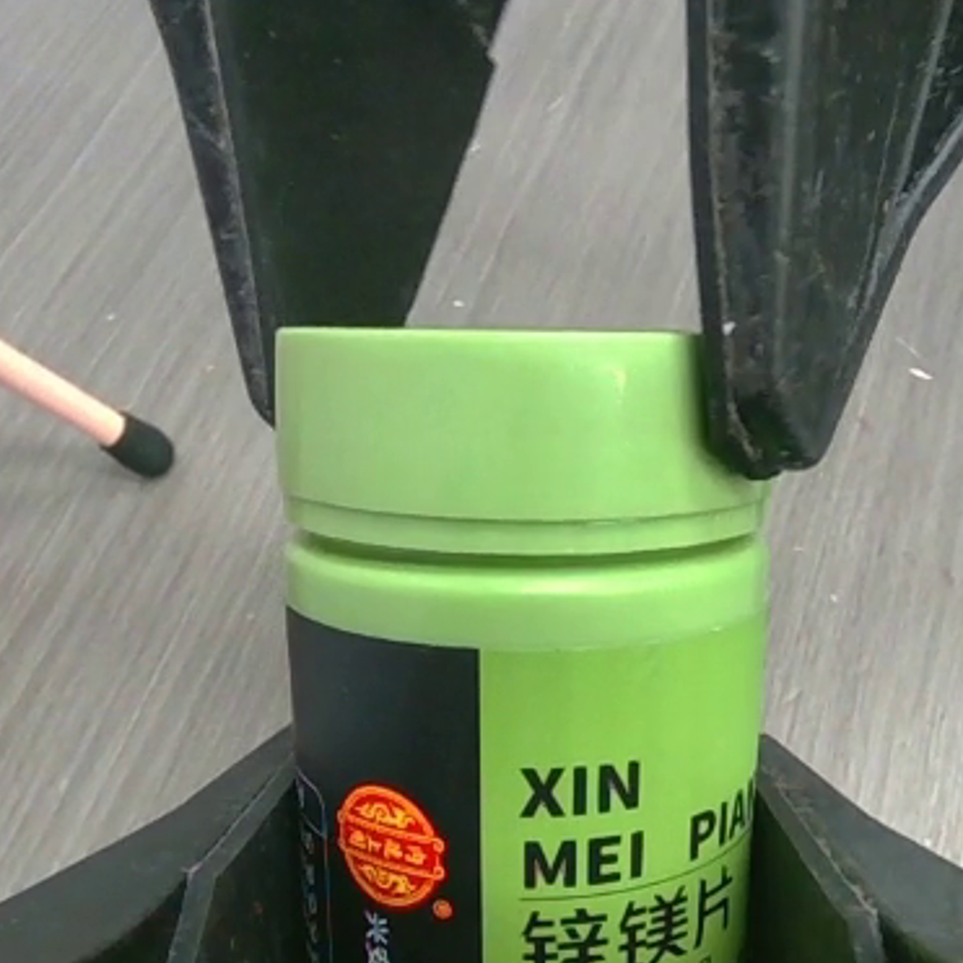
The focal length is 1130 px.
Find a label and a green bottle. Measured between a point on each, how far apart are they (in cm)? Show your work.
Label: at (523, 777), depth ≈ 9.9 cm
Green bottle: at (523, 543), depth ≈ 9.5 cm
Offset in the image plane ≈ 2.0 cm
Depth offset = 9.9 − 9.5 = 0.4 cm
Total distance = √(offset in the image plane² + depth offset²) = √(2.0² + 0.4²) = 2.0 cm
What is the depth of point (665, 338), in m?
0.10
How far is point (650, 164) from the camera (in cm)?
51.7
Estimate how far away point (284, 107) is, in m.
0.12
